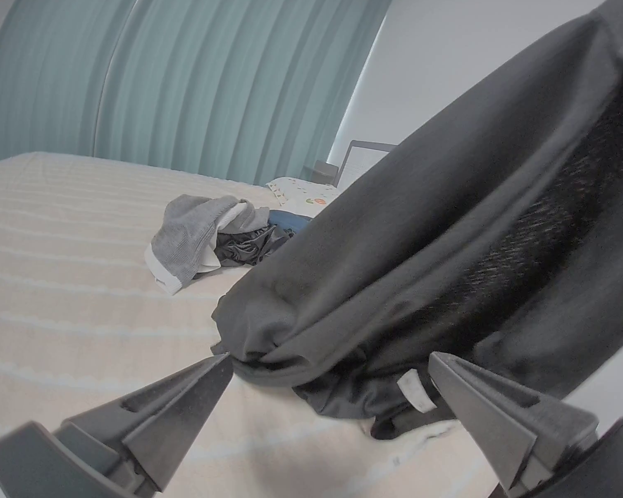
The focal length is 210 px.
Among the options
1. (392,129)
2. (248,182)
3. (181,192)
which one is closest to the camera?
(181,192)

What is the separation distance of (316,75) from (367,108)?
49.0 cm

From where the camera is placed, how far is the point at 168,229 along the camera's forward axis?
0.347 m

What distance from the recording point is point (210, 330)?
0.276 metres

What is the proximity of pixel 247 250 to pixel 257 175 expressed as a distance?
1.283m

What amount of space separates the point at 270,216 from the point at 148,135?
4.398ft

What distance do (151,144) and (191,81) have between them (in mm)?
480

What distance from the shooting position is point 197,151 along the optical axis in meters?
1.311

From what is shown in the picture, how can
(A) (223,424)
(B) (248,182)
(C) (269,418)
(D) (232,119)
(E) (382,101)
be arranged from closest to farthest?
(A) (223,424), (C) (269,418), (E) (382,101), (D) (232,119), (B) (248,182)

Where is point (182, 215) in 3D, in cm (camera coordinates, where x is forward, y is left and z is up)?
(37.5, 24.5, 6.4)

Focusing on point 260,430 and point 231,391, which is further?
point 231,391

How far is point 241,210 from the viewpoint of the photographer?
0.414m

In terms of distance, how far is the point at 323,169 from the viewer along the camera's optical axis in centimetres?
155.1

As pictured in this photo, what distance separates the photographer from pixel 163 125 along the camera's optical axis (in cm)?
114.2

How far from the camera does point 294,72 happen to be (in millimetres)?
1250

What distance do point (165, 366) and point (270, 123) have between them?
1580mm

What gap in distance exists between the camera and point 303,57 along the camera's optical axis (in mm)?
1210

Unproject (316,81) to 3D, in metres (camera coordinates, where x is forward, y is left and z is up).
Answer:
(1.332, -0.013, 1.221)

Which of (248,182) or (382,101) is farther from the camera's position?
(248,182)

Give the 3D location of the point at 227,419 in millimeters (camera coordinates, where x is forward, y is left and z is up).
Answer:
(178, 90, -173)

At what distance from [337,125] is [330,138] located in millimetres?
119

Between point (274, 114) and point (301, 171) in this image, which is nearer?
point (274, 114)

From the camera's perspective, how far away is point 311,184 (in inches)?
50.21
